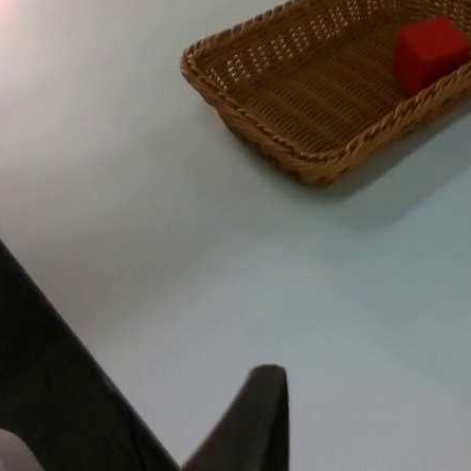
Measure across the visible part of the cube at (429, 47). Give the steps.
Real size ≈ 6.9 cm
Edges: (393, 71), (459, 29)
Apparent size = √((459 - 393)² + (71 - 29)²) = 78 px
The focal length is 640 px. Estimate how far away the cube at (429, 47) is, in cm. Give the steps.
Depth = focal length × real size / apparent size = 640 × 6.9 / 78 = 56.6 cm
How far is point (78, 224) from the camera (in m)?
0.52
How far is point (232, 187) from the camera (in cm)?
54.3
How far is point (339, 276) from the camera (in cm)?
47.9
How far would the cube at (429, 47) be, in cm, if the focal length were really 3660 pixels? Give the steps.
Depth = focal length × real size / apparent size = 3660 × 6.9 / 78 = 323.8 cm
